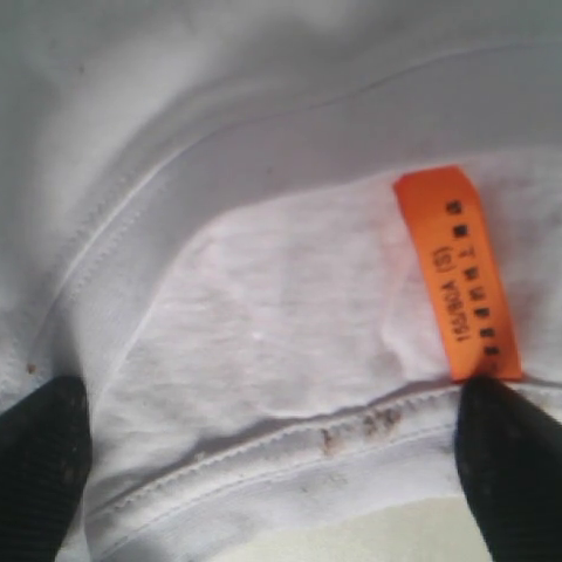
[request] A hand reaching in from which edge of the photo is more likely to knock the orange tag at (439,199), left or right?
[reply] Right.
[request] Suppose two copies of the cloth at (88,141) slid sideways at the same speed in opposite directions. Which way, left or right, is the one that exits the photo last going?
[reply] Right.
